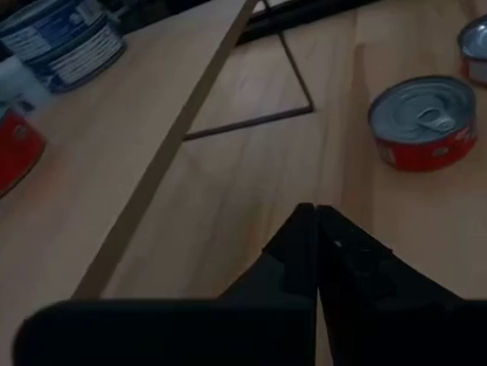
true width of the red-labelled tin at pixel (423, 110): 8 cm
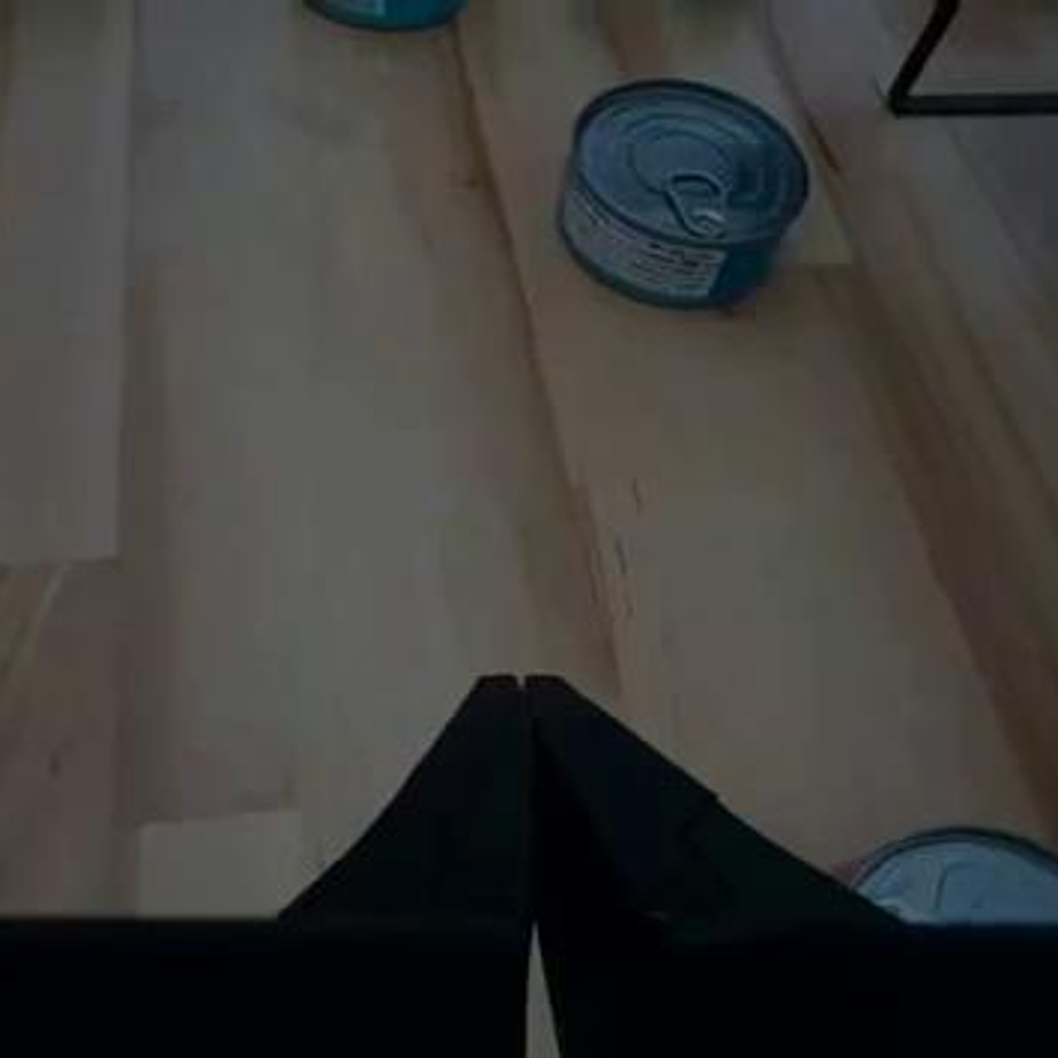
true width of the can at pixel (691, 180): 8 cm
